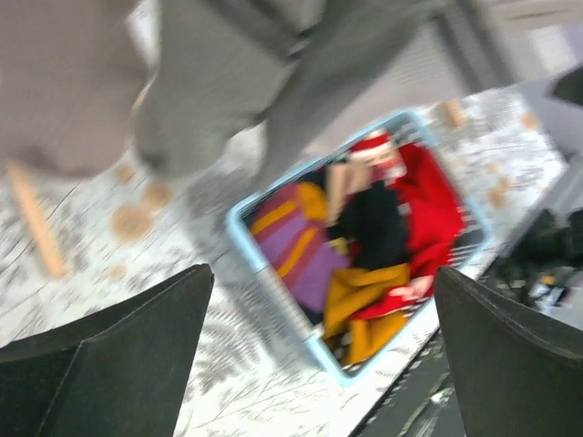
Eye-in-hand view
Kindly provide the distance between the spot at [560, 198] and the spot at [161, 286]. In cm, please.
Roughly 80 cm.
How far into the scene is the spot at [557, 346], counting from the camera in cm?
The camera is 7 cm from the spot at [557, 346].
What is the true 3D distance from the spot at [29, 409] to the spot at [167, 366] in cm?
It's about 5 cm.
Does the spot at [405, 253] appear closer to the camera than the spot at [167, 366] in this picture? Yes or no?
No
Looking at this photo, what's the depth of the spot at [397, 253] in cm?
It's 42 cm away.
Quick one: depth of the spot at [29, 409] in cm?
Roughly 6 cm.
